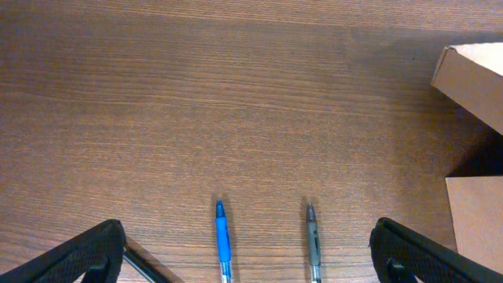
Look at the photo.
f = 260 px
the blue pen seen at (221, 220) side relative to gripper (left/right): Left
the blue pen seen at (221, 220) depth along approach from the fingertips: 5 inches
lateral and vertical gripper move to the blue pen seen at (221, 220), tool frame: 1 inch to the left / 4 inches down
